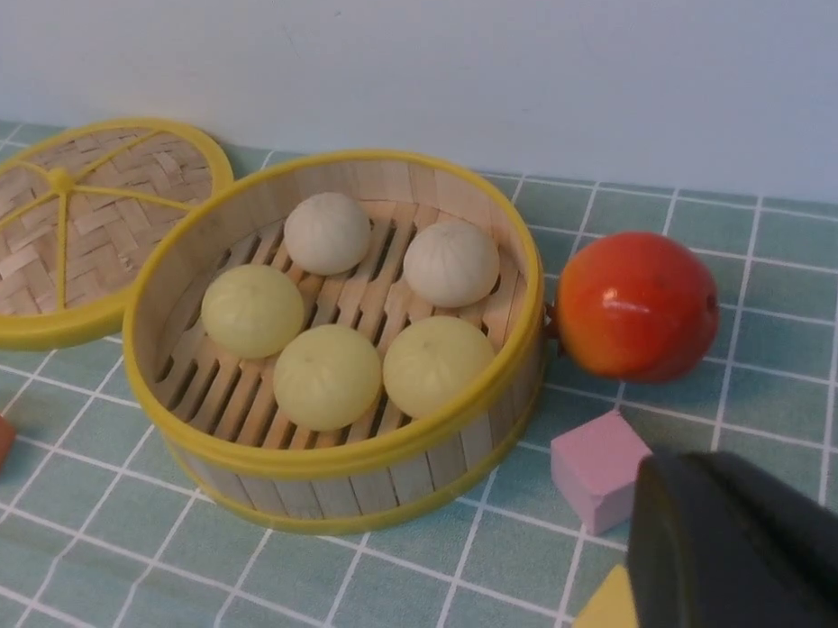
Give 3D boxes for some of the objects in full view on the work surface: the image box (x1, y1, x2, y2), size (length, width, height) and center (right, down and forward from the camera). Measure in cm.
pink block: [551, 409, 651, 535], [4.0, 3.8, 3.5], [8.5, 7.7, 38.5] cm
red apple: [551, 232, 719, 383], [7.4, 5.2, 7.5], [10.5, 0.7, 41.6] cm

